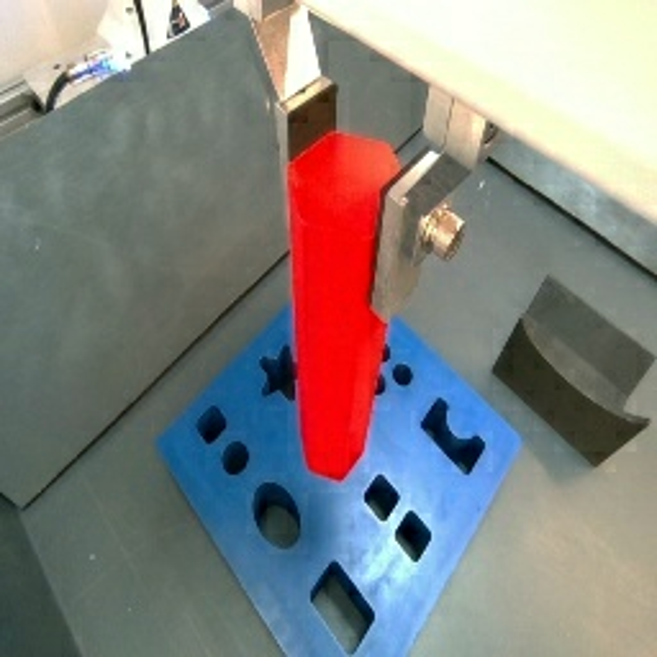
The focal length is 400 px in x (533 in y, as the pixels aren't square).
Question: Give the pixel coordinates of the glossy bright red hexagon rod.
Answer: (334, 309)

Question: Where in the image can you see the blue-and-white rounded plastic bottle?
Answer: I can't see the blue-and-white rounded plastic bottle here.

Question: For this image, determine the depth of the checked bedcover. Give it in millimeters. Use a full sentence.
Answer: I can't see the checked bedcover here.

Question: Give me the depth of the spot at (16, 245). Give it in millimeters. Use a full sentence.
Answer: The distance between the lens and the spot at (16, 245) is 333 mm.

